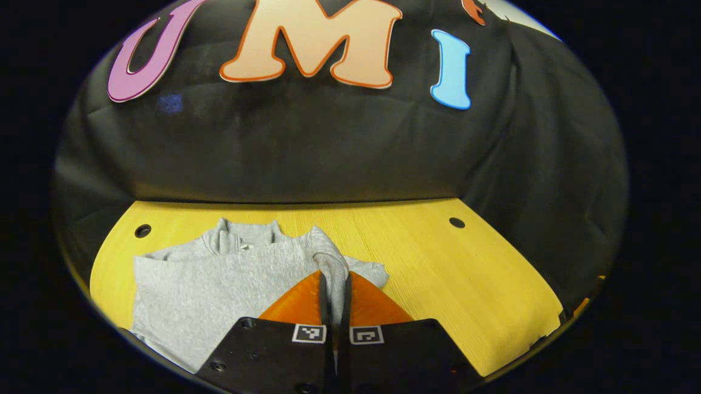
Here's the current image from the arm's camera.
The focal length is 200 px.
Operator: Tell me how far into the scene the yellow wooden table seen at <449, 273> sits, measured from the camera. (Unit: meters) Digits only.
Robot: 0.339
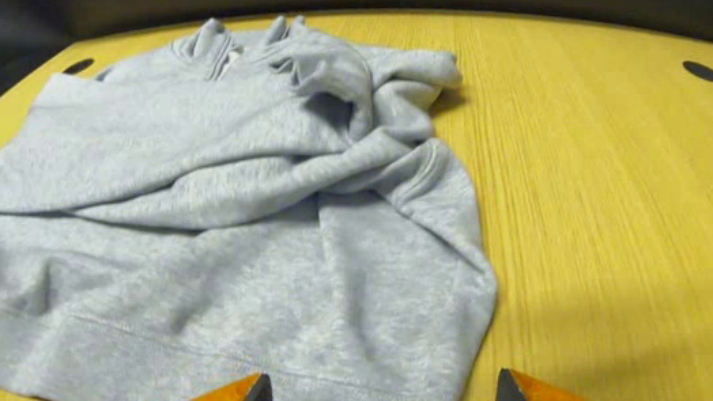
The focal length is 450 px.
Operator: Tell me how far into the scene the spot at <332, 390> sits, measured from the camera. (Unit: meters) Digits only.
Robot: 0.176
